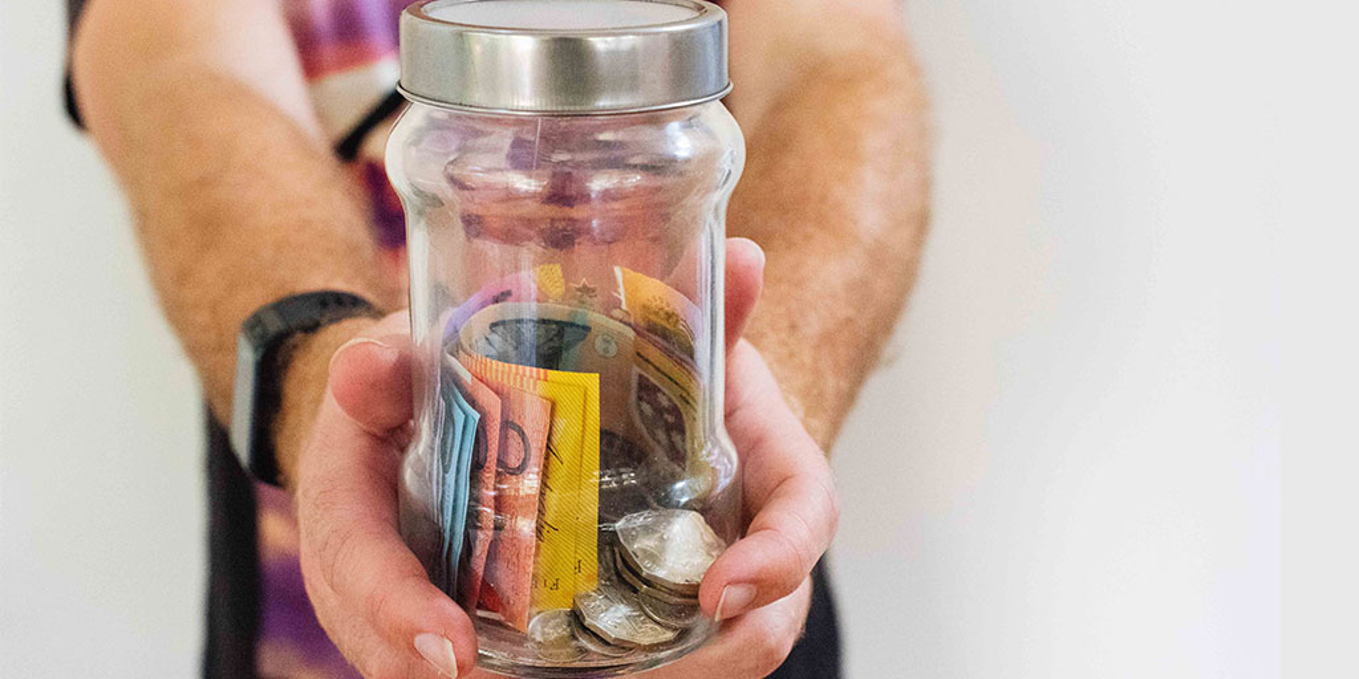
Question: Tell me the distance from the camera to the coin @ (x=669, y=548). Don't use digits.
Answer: Five hundred thirty-five millimetres.

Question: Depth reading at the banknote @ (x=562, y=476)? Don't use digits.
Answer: Five hundred twenty-three millimetres.

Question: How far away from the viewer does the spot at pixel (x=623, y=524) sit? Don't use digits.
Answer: Five hundred thirty-five millimetres.

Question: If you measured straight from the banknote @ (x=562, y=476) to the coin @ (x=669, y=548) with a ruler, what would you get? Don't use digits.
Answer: Thirty-eight millimetres.

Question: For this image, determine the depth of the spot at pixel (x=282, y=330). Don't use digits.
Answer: Seven hundred fifty-five millimetres.

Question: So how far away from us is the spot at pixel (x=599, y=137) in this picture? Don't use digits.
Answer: Five hundred twenty-two millimetres.

